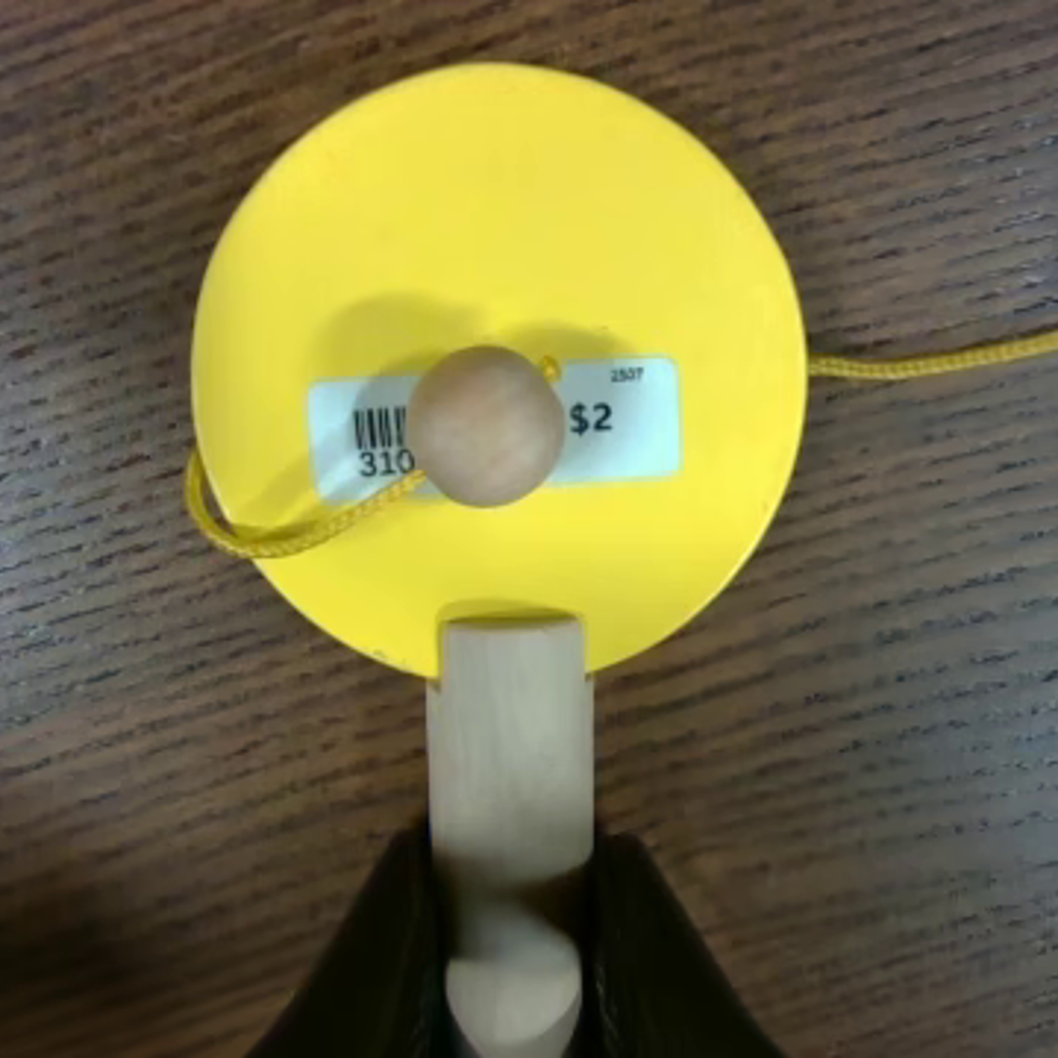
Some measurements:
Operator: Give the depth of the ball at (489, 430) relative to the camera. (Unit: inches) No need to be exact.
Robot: 3 in
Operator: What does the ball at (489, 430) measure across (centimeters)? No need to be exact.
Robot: 1 cm
